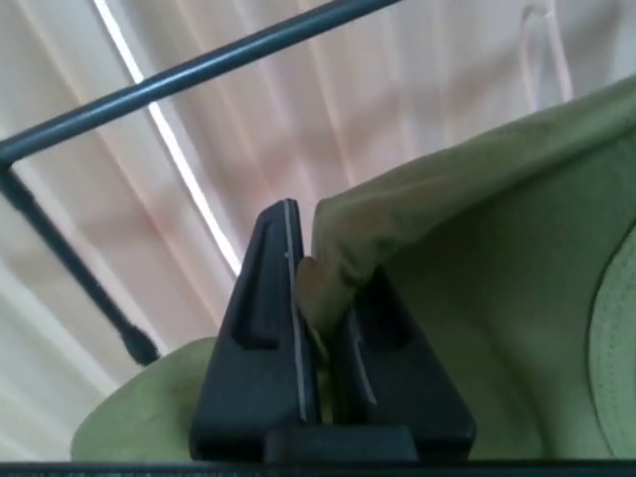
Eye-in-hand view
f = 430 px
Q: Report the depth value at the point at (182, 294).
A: 0.901 metres
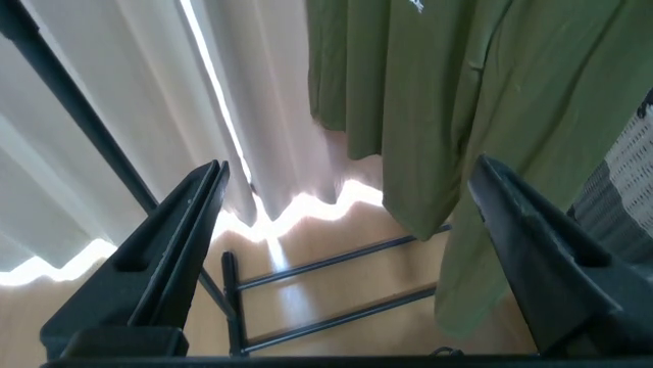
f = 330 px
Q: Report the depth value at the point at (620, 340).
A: 0.082 metres
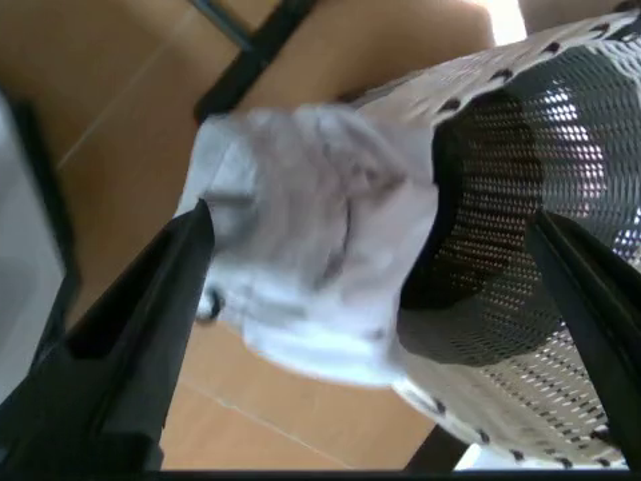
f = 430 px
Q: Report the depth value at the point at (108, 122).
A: 0.542 metres
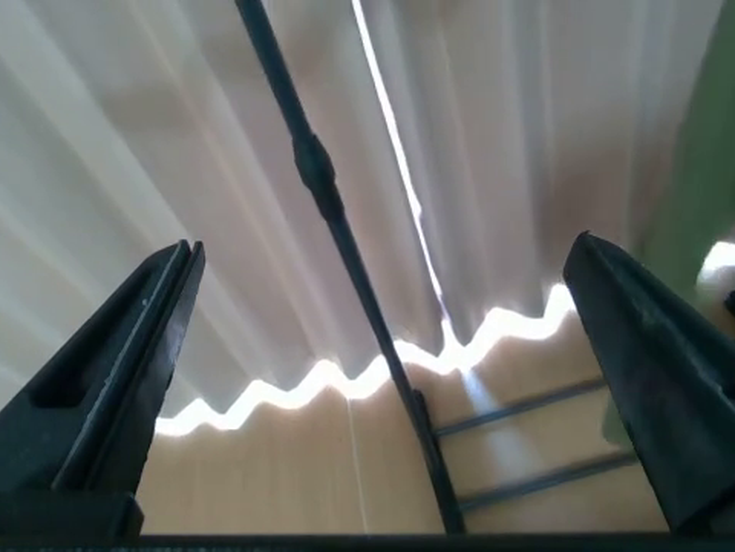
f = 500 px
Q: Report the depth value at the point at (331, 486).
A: 1.085 metres
